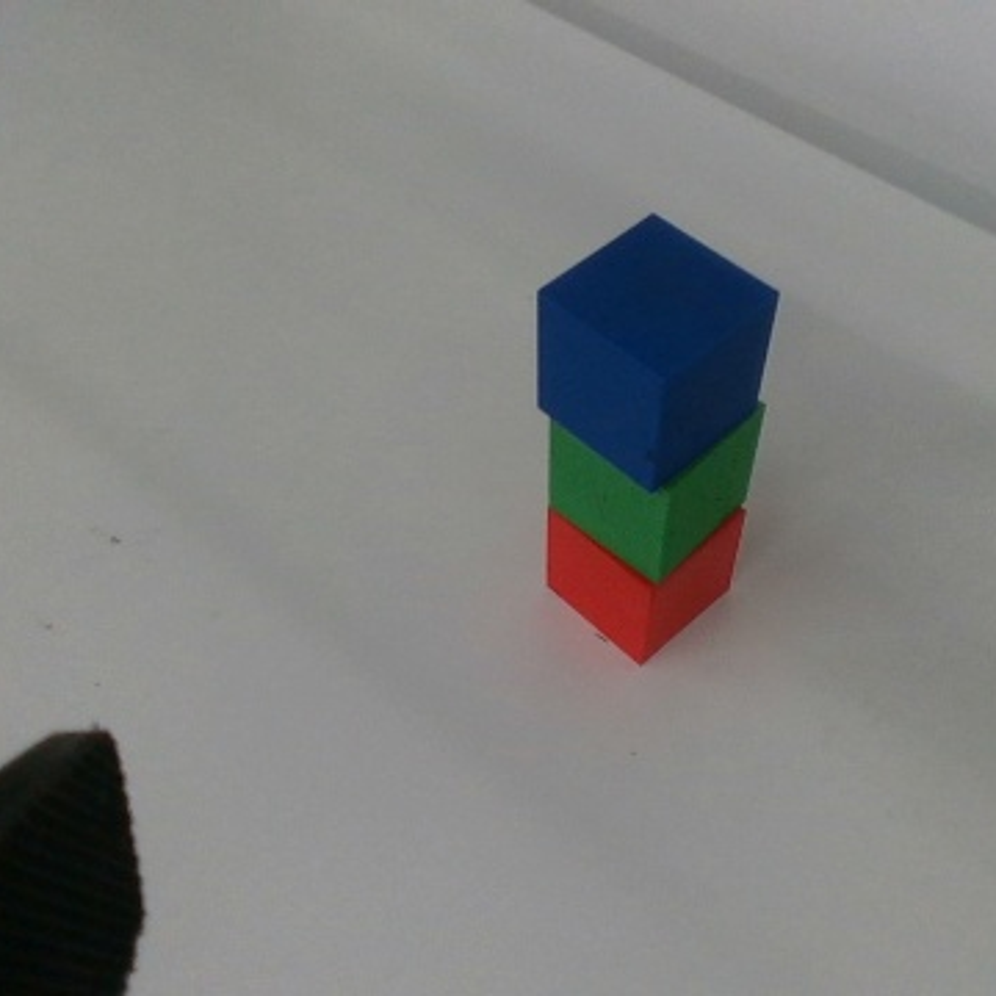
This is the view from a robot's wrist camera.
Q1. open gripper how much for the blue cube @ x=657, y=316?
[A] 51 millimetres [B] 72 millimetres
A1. B

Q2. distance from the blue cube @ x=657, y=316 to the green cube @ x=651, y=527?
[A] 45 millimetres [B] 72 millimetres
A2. B

